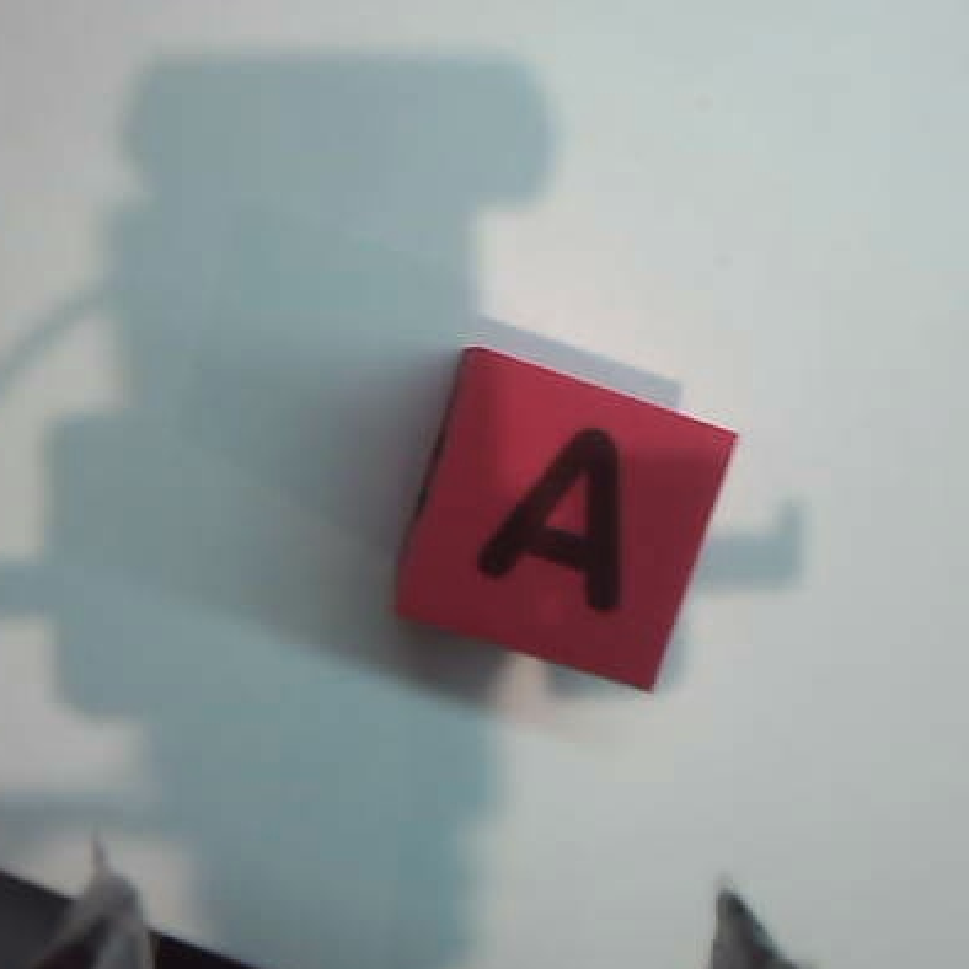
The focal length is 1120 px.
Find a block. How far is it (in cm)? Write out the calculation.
Position in the image: (569, 498)
Edges: (425, 477), (694, 558)
Apparent size = √((694 − 425)² + (558 − 477)²) = 281 px
Physical size ≈ 5.1 cm
Distance from the camera = focal length × physical size ÷ apparent size = 1120 × 5.1 ÷ 281 = 20.3 cm
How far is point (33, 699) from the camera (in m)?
0.245
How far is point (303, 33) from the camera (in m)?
0.237
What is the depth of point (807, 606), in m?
0.262
